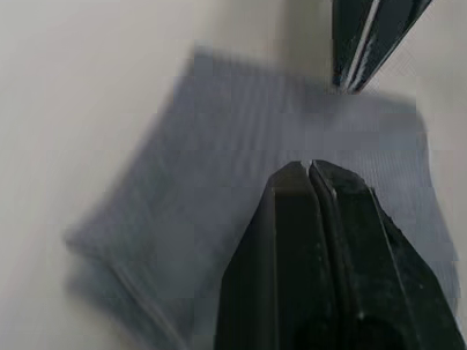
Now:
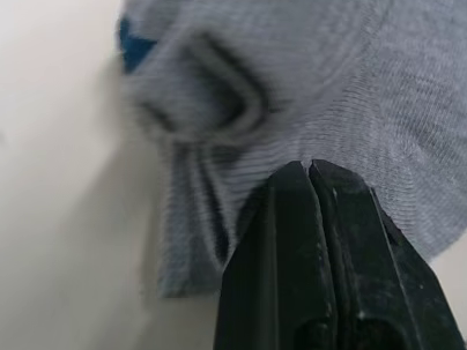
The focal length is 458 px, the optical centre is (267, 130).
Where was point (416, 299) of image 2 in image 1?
on the gripper
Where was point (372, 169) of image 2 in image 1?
hidden
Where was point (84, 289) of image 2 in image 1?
out of view
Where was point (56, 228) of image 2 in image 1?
out of view
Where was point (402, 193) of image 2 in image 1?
hidden
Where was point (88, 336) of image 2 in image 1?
out of view
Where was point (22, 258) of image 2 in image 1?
out of view
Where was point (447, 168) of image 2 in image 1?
hidden
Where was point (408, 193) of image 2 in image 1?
hidden
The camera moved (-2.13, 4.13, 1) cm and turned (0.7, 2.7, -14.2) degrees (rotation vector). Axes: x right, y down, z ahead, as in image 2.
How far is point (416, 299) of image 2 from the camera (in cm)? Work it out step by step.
Same point in image 1: it moves with the camera, so can't triangulate
Depth by eye: about 6.0 cm
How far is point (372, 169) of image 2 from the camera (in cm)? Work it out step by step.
Same point in image 1: hidden, so can't triangulate
Depth by eye: about 10.8 cm
